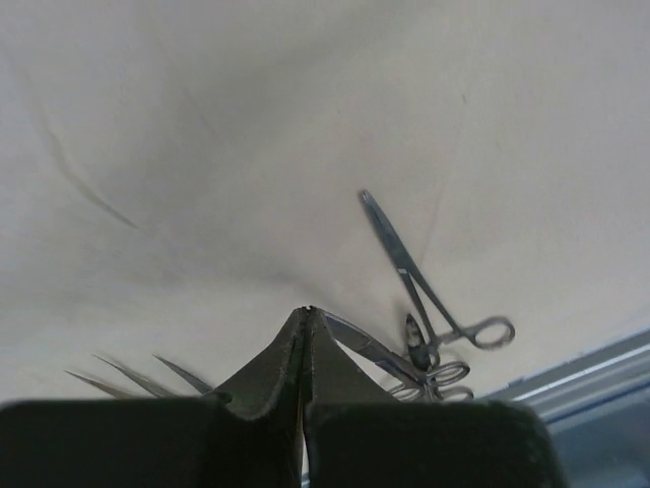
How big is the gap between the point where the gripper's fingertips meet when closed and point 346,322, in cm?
4.8

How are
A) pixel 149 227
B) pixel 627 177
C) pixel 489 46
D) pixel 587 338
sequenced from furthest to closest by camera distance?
pixel 587 338, pixel 627 177, pixel 149 227, pixel 489 46

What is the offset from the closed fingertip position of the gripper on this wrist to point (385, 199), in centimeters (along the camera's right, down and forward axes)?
(2.9, -4.2, 0.3)

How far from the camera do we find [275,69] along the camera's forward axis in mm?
114

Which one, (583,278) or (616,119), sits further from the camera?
(583,278)

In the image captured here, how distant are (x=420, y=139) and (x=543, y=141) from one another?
49mm

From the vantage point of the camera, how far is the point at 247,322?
7.20 inches

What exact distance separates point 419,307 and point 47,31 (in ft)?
0.57

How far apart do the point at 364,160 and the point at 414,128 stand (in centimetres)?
2.0

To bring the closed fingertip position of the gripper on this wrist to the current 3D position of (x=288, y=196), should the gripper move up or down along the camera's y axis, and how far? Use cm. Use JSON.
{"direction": "up", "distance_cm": 4.3}

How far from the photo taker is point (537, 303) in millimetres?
213

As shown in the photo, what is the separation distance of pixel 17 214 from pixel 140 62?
0.07 m

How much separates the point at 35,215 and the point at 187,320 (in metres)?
0.07

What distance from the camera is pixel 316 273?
0.559 feet

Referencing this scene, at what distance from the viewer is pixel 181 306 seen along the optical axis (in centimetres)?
16.9

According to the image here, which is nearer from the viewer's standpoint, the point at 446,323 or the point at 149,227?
the point at 149,227

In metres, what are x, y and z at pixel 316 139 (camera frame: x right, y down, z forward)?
(-0.005, -0.035, 0.130)

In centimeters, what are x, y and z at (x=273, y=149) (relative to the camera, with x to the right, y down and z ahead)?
(-1.9, -3.2, 13.0)

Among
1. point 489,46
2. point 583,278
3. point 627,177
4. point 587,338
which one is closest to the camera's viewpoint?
point 489,46

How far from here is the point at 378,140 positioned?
0.13m

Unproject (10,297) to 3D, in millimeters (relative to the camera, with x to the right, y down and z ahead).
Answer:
(-124, 19, 151)

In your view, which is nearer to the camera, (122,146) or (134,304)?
(122,146)

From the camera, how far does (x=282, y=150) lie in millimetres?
131

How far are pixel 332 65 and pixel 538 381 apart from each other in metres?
0.27

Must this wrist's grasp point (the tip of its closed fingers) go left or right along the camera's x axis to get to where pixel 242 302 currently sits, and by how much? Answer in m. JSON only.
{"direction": "left", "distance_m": 0.031}

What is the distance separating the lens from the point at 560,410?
1.031 ft

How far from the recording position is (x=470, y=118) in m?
0.13
